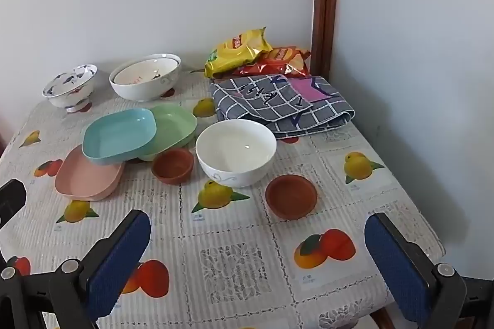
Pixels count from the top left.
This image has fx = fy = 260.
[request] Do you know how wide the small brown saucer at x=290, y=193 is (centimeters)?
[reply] 7.0 cm
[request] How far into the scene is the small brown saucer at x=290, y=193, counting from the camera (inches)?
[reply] 14.1 in
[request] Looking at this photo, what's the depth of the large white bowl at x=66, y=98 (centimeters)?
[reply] 50.6 cm
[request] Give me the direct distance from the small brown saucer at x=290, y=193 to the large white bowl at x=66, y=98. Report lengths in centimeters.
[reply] 57.6 cm
